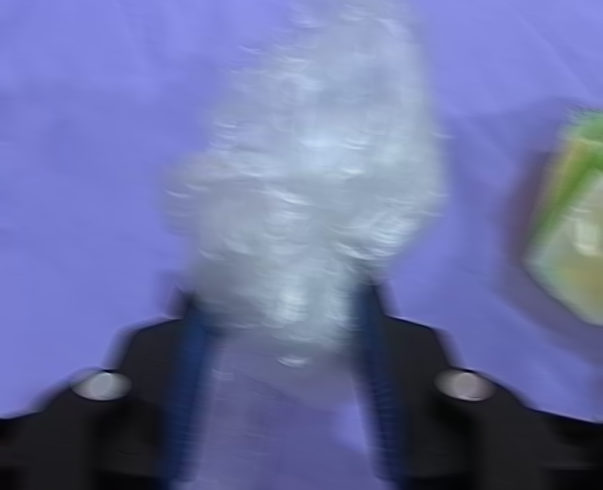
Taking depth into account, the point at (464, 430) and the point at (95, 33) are 230 mm apart.
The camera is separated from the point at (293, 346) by 114 mm.
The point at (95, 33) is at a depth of 231 mm.
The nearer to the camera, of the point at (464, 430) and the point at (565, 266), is the point at (464, 430).
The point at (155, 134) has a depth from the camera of 213 mm.
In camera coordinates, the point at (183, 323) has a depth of 99 mm.
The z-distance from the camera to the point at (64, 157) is 199 mm.
